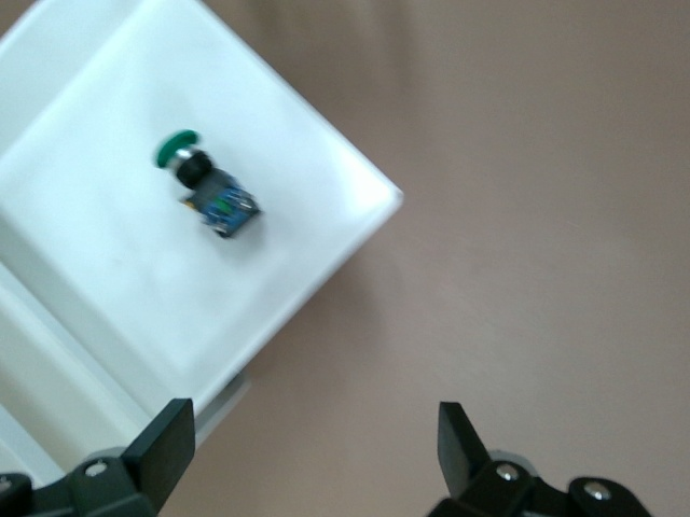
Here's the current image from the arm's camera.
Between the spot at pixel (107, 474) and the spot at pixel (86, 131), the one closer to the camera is the spot at pixel (107, 474).
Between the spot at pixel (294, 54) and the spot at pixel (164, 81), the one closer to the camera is the spot at pixel (164, 81).
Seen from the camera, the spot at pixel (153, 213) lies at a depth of 33 cm.
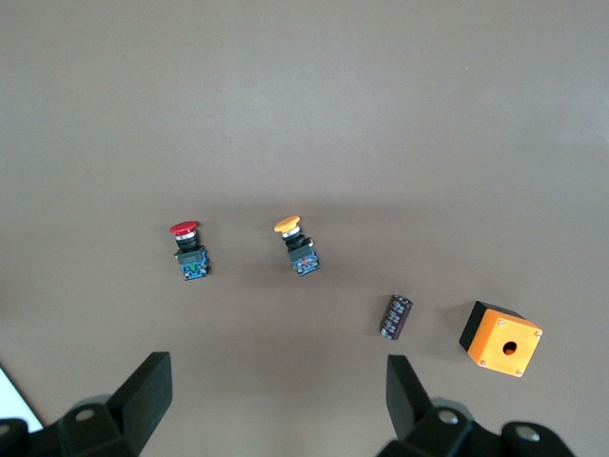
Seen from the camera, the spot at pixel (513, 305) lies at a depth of 57 cm.
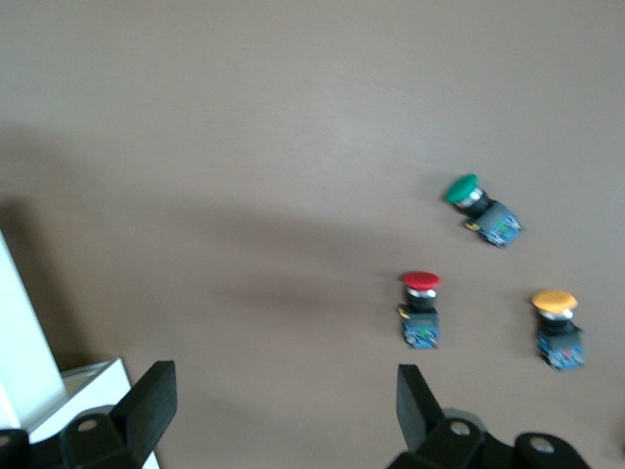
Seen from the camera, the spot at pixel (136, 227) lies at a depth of 42 cm.
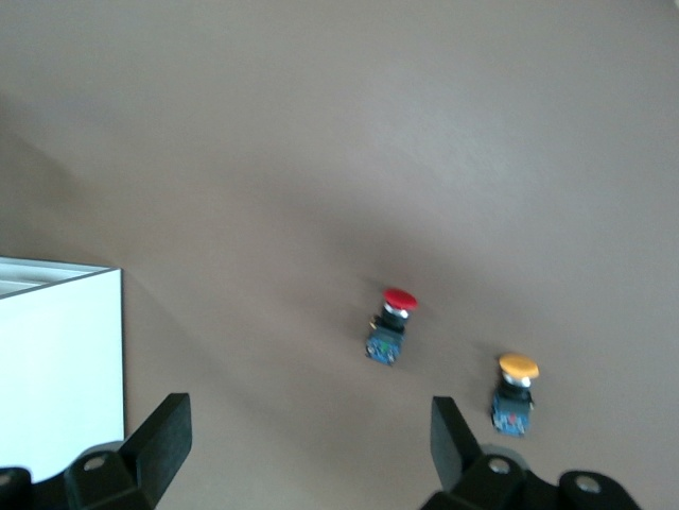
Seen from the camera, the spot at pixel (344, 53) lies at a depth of 43 cm.
